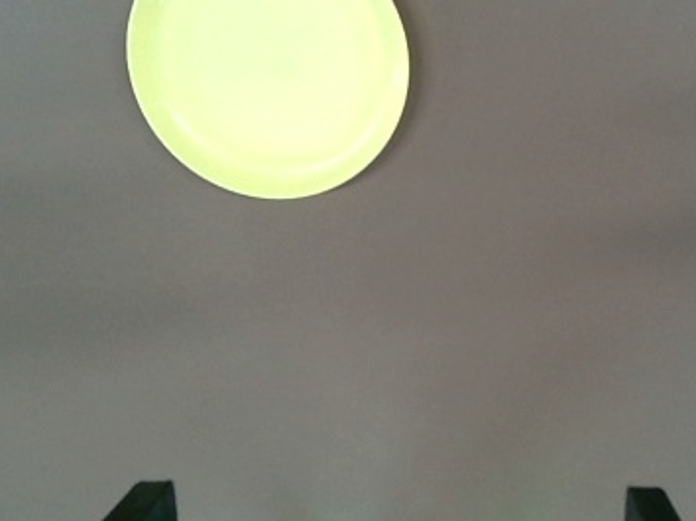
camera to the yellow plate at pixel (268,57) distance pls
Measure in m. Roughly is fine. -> 0.52
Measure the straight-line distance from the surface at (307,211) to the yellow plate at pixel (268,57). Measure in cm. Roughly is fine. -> 11
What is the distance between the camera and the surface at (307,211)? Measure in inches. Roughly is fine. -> 22
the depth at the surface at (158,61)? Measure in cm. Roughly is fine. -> 52
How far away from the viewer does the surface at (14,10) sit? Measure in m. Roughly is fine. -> 0.53
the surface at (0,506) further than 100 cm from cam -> No
